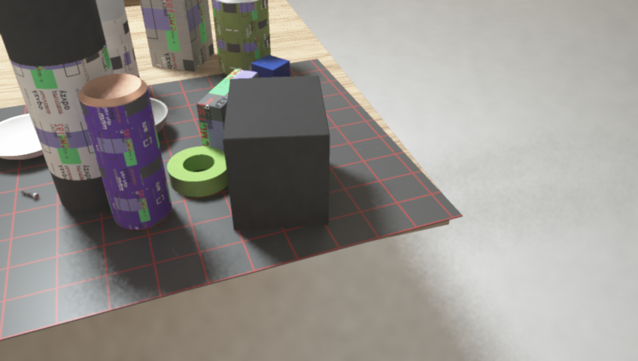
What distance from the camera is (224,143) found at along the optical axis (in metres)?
0.435

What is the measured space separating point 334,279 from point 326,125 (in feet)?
3.043

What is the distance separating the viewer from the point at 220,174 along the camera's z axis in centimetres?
53.0

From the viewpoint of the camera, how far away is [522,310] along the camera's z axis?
1.253 m

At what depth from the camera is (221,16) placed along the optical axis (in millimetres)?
694

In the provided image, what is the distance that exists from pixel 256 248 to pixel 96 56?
20.8 centimetres

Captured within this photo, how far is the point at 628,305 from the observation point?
1265 mm

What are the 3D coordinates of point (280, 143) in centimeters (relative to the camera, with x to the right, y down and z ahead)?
(-3.2, -3.0, 43.9)

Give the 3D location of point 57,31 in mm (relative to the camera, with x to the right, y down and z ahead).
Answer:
(-199, -113, 409)

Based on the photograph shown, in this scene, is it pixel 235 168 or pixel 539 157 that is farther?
pixel 539 157

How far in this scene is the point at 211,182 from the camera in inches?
20.71

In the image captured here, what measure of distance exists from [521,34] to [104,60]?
2544 millimetres

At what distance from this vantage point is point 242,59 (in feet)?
2.368

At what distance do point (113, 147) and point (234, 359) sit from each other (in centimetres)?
82.0

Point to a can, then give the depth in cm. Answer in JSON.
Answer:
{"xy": [127, 150], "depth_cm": 43.6}

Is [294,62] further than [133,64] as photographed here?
Yes

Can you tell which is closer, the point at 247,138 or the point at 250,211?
the point at 247,138

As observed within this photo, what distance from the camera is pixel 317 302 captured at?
4.168ft
